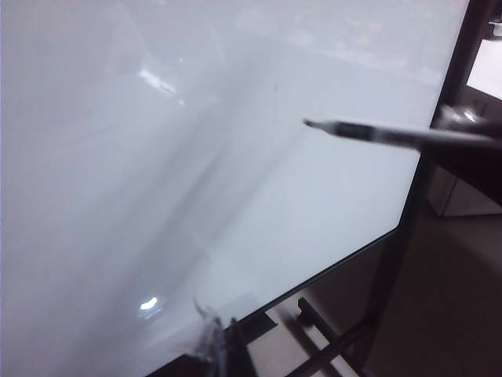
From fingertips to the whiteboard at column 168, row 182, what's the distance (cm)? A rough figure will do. It measures 25 cm.
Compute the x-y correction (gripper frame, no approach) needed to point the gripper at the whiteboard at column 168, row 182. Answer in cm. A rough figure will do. The gripper should go 8 cm to the left and 7 cm down.
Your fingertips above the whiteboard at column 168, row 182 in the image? No.
